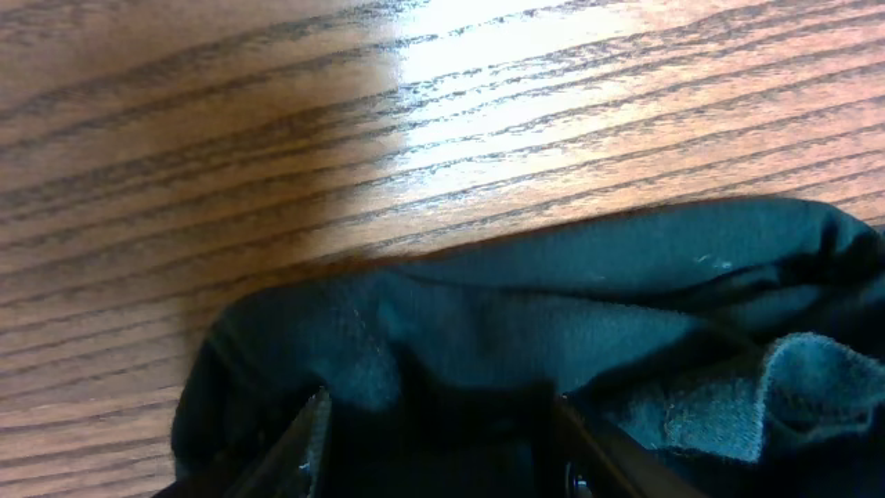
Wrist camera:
Query: Say how far the tool tip is from the navy garment at pixel x=689, y=313. Reply in plain English.
Result: The gap is 76 millimetres.
